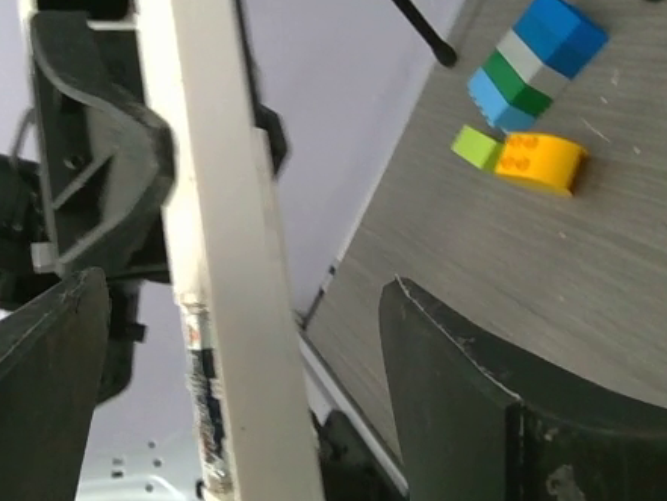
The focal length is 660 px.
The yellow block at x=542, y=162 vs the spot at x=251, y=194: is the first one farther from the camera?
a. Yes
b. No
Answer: a
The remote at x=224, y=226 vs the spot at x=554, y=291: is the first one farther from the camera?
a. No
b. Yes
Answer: a
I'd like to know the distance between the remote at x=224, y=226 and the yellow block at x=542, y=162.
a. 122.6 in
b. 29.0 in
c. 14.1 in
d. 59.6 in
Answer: c
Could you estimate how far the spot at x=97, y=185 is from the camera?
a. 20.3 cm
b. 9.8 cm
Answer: a
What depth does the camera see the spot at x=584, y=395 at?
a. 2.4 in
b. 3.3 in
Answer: b
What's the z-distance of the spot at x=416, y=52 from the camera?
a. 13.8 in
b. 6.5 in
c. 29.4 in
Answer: c
